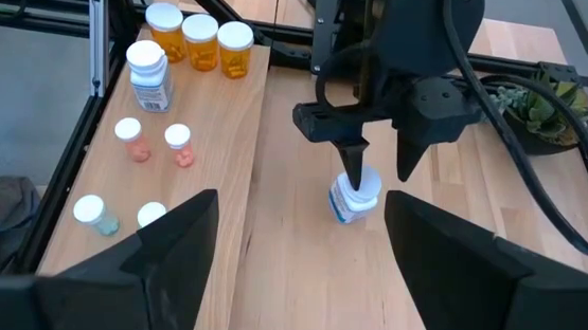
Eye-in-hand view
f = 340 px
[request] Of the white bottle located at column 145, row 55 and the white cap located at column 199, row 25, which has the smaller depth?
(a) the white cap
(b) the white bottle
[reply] b
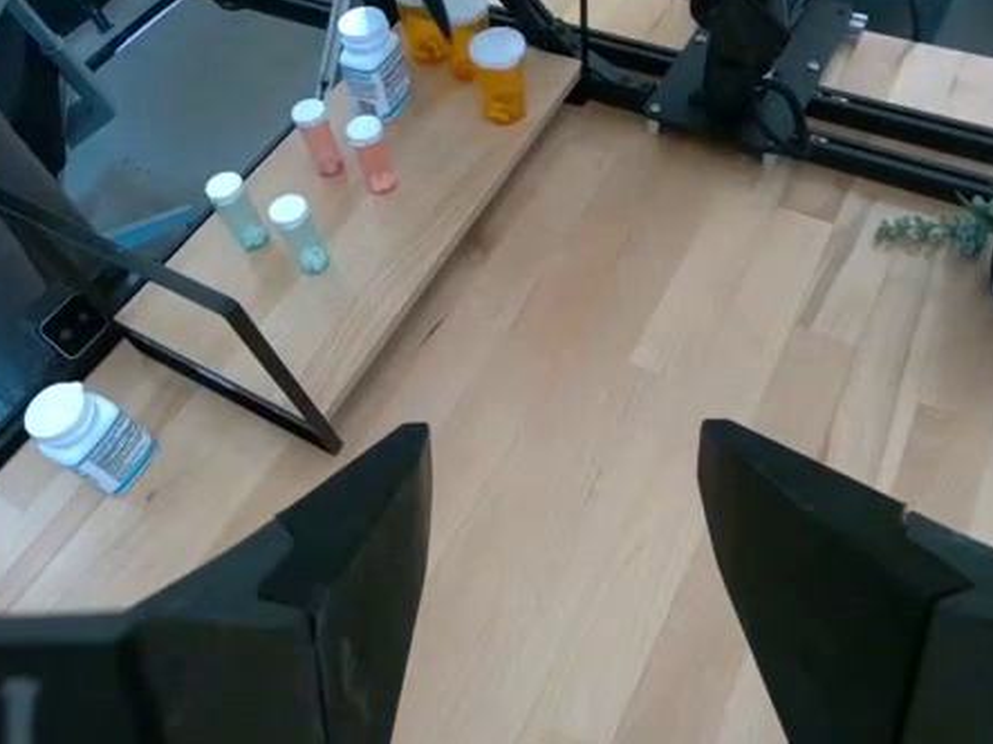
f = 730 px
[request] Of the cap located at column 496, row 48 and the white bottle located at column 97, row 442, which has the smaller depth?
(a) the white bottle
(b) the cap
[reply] a
